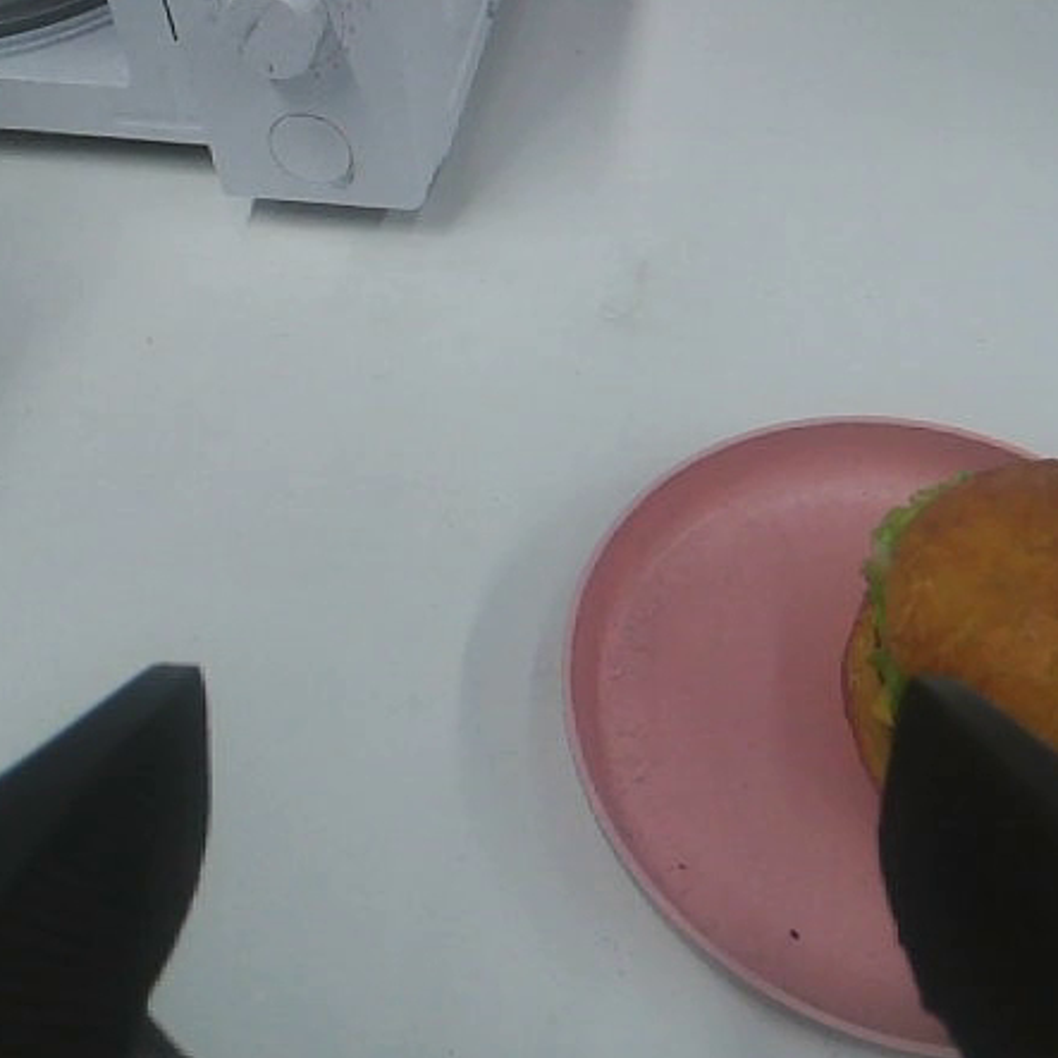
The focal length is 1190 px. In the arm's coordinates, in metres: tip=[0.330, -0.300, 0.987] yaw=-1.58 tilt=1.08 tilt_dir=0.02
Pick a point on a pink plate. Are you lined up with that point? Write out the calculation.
Pink plate: pixel (712, 660)
Going straight down, the gripper lands: below the picture
Offset right in the picture ≈ 0.040 m
Offset up in the picture ≈ 0.152 m
Picture right, in the arm's axes = (cos(yaw), sin(yaw)) = (cos(-1.58), sin(-1.58)) = (-0.009, -1.000)
Picture up, in the arm's axes = (-sin(yaw), cos(yaw)) = (1.000, -0.009)
Move = offset right × picture right + offset up × picture up = 0.040 × (-0.009, -1.000) + 0.152 × (1.000, -0.009) = (0.152, -0.041) m
New position = tip + move = (0.330, -0.300) + (0.152, -0.041) = (0.482, -0.341) m
Length of the move = √(0.152² + (-0.041)²) = 0.157 m
Lined up (within 0.02 m)? 0.157 ≥ 0.02, so no
